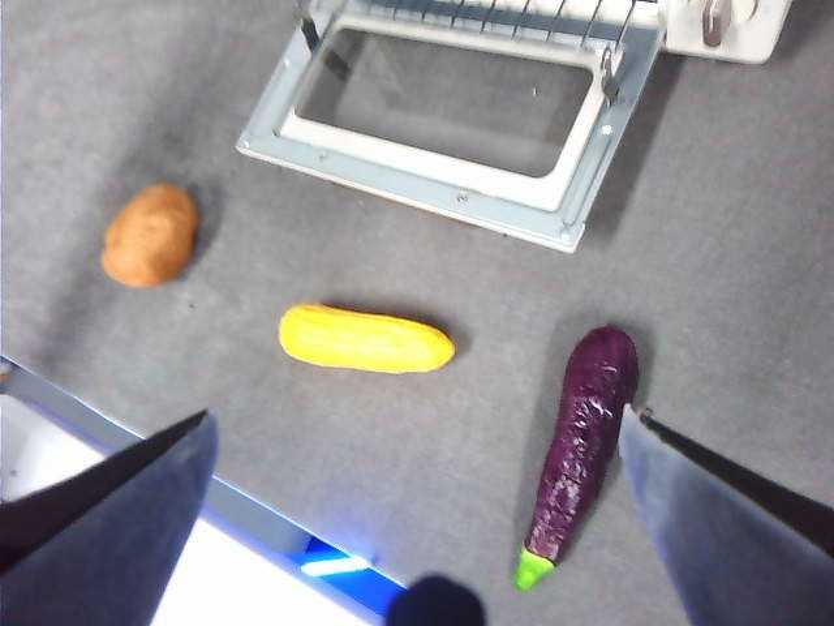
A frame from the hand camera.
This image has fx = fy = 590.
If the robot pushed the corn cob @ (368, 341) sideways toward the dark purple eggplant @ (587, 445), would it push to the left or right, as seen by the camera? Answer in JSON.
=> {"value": "right"}
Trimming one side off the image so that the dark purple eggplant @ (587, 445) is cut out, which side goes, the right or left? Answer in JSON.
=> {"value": "right"}
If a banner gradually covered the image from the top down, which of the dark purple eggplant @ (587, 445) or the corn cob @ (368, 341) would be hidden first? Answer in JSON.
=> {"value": "the corn cob"}
